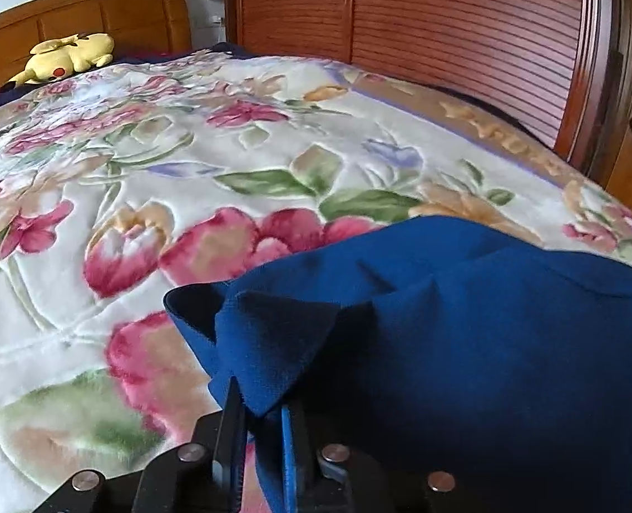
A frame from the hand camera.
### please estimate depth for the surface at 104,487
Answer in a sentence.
Its depth is about 2.1 inches.

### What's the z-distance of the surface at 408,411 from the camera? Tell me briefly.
Roughly 5.2 inches.

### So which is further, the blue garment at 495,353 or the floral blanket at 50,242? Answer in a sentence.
The floral blanket sits farther back.

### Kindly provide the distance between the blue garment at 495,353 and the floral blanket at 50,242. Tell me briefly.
Best guess: 13.7 inches.

